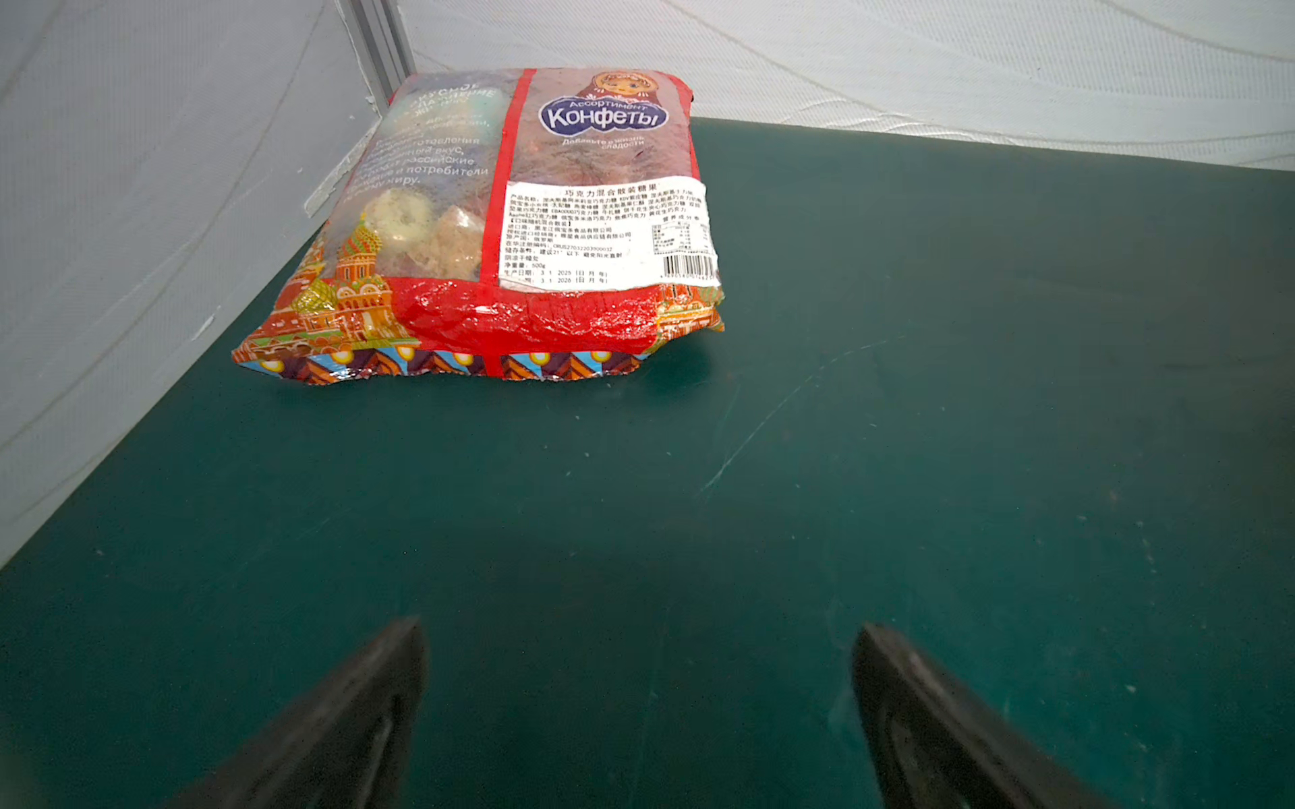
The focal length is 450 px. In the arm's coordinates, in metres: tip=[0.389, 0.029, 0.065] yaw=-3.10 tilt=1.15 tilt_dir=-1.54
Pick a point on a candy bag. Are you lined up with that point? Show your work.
Candy bag: pixel (504, 210)
Going straight down, the gripper lands at: (639, 698)
Offset right in the image: about -0.064 m
Offset up in the image: about 0.179 m
Image right, in the arm's axes = (cos(yaw), sin(yaw)) = (cos(-3.10), sin(-3.10)) = (-0.999, -0.042)
Image up, in the arm's axes = (-sin(yaw), cos(yaw)) = (0.042, -0.999)
Move = offset right * image right + offset up * image up = -0.064 * (-0.999, -0.042) + 0.179 * (0.042, -0.999) = (0.071, -0.176) m
Target = tip + move = (0.389, 0.029) + (0.071, -0.176) = (0.460, -0.147) m
Distance to move = sqrt(0.071^2 + (-0.176)^2) = 0.190 m
Lined up (within 0.02 m)? 0.190 >= 0.02, so no
